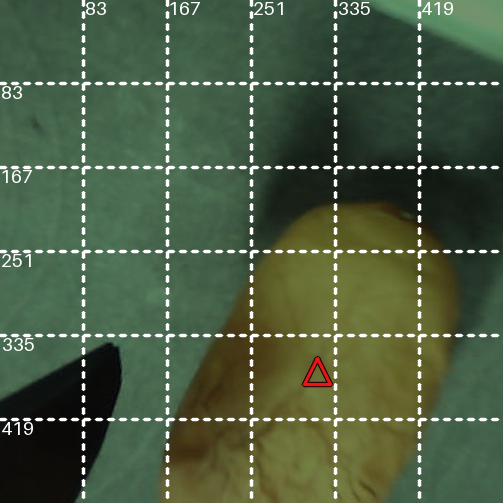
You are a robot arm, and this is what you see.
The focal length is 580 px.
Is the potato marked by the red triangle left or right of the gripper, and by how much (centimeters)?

0.4cm left

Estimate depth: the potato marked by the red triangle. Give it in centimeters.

~11.4cm

